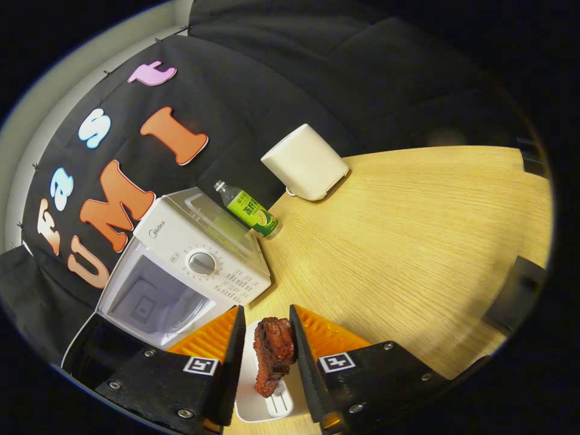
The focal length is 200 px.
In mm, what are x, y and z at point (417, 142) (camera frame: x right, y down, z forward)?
(473, -305, 539)

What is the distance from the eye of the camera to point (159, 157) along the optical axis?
55.7 centimetres

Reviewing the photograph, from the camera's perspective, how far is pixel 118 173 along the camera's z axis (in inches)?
19.95

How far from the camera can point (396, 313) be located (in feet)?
0.427

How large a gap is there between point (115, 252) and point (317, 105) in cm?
112.0

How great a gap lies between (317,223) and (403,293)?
0.237 metres

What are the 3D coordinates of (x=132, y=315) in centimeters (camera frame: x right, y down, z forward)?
(-36.8, 27.1, 28.9)

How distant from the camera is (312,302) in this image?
8.53 inches

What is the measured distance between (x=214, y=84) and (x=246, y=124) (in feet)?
0.855

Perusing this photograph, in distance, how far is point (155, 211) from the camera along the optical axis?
0.657 feet

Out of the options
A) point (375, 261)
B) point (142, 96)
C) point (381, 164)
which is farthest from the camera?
point (142, 96)

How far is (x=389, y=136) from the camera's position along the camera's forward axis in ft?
1.988

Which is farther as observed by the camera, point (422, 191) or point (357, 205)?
point (357, 205)

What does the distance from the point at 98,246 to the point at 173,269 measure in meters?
0.725

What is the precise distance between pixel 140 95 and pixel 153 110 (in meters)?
0.146

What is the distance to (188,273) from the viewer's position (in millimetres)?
236

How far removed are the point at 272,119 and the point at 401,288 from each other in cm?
72.9

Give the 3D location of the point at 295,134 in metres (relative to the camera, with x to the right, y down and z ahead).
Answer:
(0.015, -0.175, 0.330)

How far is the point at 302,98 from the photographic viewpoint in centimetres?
66.3

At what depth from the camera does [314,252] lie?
0.977 feet

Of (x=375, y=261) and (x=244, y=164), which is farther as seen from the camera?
(x=244, y=164)

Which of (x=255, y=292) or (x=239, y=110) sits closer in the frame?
(x=255, y=292)

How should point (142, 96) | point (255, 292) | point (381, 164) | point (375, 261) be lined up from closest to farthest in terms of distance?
1. point (375, 261)
2. point (255, 292)
3. point (381, 164)
4. point (142, 96)
